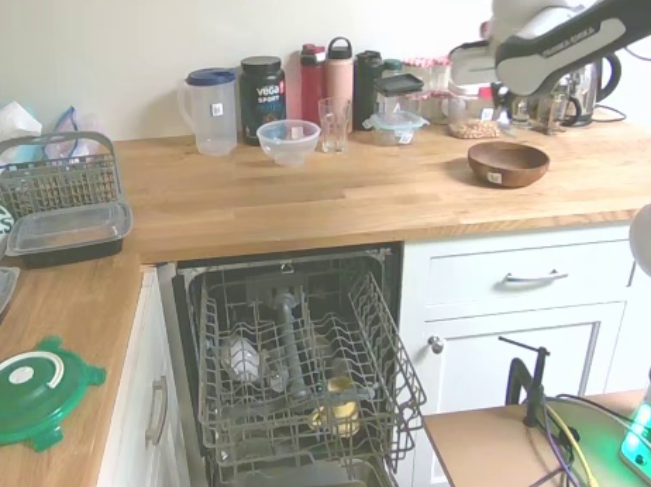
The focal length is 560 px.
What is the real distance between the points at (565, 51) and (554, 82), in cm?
5.8
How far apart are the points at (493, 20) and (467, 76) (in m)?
0.143
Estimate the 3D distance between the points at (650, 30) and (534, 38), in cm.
15.2
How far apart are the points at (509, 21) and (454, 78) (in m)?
0.167
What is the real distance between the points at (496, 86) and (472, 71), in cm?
7.6
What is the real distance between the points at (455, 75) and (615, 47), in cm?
33.8
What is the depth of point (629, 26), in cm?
64.2
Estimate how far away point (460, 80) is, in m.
1.011
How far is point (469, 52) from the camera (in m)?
0.967
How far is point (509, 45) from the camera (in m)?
0.793
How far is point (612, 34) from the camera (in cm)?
66.2
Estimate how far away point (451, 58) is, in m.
0.982
